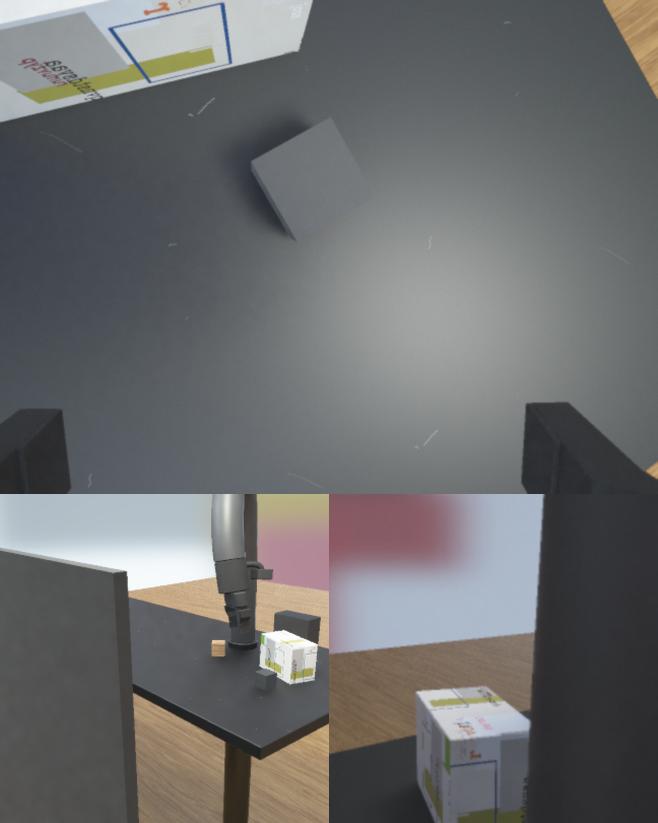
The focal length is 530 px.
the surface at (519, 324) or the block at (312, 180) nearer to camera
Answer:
the block at (312, 180)
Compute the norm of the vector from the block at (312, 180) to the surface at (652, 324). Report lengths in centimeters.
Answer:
20.1 cm
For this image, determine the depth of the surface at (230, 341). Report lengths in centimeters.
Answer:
25.1 cm
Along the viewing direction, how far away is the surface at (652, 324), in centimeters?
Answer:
28.2 cm
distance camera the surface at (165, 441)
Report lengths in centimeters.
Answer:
24.9 cm
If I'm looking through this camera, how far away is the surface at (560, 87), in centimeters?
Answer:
26.8 cm
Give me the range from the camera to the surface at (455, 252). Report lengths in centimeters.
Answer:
26.4 cm
